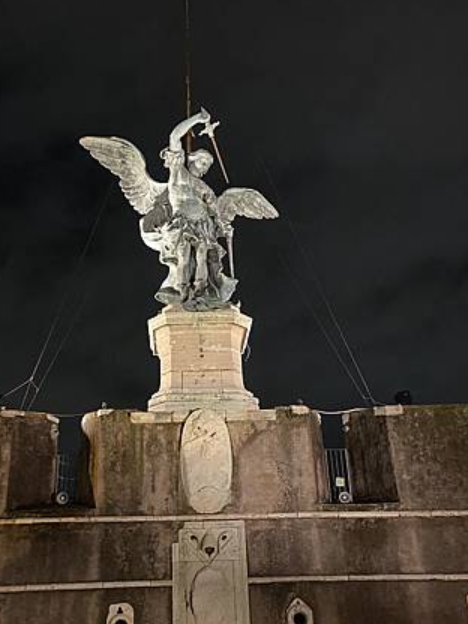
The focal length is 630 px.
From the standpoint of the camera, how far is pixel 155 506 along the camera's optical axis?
11753 millimetres

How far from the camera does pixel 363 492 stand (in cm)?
1310

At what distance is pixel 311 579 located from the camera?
37.5 feet

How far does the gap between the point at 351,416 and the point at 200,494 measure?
12.5 ft

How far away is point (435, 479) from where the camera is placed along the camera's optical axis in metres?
12.5

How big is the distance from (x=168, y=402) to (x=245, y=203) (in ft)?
18.4

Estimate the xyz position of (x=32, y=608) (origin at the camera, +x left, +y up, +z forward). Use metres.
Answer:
(3.56, -5.23, 10.72)

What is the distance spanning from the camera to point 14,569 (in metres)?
11.0

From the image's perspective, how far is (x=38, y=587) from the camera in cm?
1089

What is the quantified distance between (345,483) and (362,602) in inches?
101

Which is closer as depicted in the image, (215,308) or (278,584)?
(278,584)

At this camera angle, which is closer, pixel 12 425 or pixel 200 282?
pixel 12 425

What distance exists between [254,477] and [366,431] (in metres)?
2.71

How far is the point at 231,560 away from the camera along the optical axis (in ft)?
37.4

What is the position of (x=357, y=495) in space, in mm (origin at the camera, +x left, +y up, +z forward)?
(-2574, -3837, 13183)

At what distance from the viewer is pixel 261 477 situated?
1221 centimetres

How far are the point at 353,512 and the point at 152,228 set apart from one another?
25.7 ft

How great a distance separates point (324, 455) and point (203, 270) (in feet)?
16.4

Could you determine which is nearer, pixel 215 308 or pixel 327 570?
pixel 327 570

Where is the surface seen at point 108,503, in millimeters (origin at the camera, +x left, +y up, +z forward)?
(2374, -3623, 11686)

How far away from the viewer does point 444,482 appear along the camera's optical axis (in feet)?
41.1
